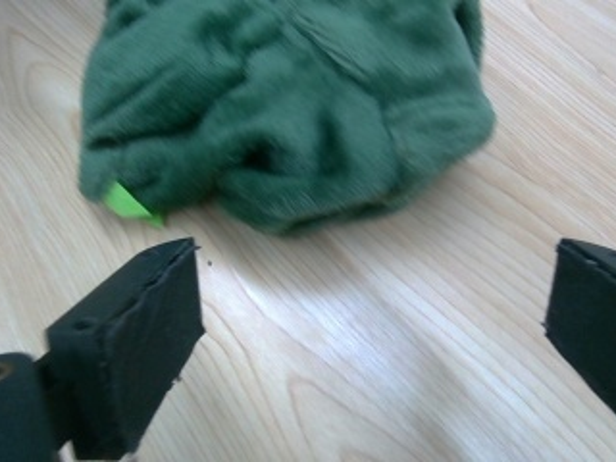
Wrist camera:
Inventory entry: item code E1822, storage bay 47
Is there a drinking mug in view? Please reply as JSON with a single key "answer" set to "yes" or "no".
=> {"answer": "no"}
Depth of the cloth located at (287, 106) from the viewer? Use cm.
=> ~13.9 cm
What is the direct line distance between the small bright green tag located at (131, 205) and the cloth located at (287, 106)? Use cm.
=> ~6.6 cm
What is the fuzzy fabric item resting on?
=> The fuzzy green fabric is lying on a light wood-grain surface.
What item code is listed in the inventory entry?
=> E1822
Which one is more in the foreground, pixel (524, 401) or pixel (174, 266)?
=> pixel (174, 266)
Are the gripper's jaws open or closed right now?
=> They are open.
